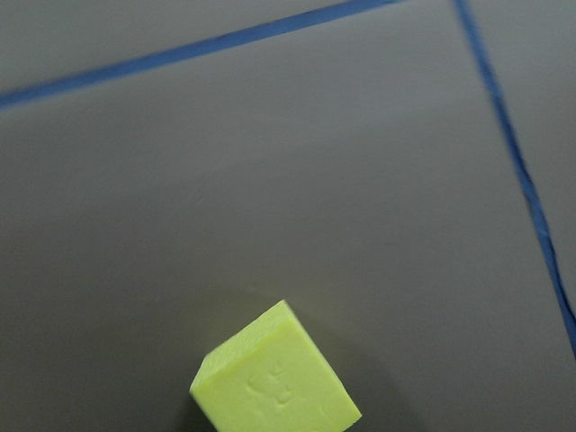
Give me the direct distance from the surface at [430, 300] to the surface at [478, 119].

roughly 4.9 in

What depth would a depth sensor at the camera report for the surface at [430, 300]?

roughly 10.7 in

Need depth of the surface at [478, 119] from the camera.

roughly 11.1 in

How far is the surface at [144, 185] from where the picture was taken?

roughly 10.4 in

Could you estimate how far the surface at [308, 76] is from the camera?

roughly 10.9 in

how far away is the surface at [388, 266] from the surface at [126, 142]

roughly 7.3 in

how far away is the surface at [388, 266] from the camera in this shot

roughly 10.6 in

